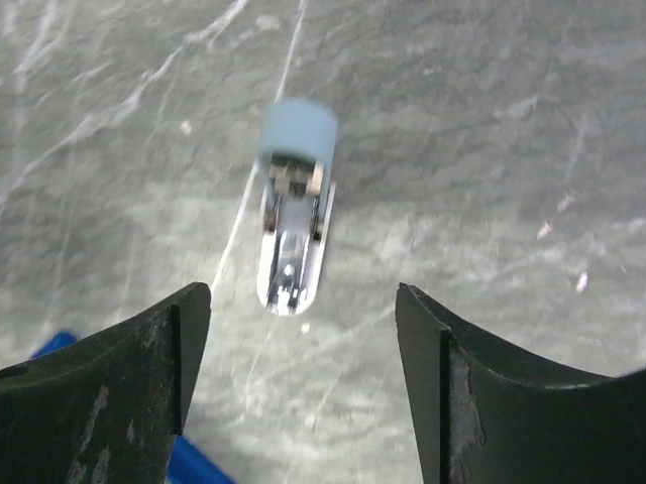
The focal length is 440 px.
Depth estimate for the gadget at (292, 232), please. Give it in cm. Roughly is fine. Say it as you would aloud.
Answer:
Eighteen centimetres.
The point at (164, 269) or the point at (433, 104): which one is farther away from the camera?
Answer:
The point at (164, 269).
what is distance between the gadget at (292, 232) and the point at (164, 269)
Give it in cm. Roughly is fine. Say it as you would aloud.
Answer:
Seven centimetres.
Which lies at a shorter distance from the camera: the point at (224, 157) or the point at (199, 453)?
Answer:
The point at (224, 157).
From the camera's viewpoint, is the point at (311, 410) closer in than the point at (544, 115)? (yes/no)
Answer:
No.
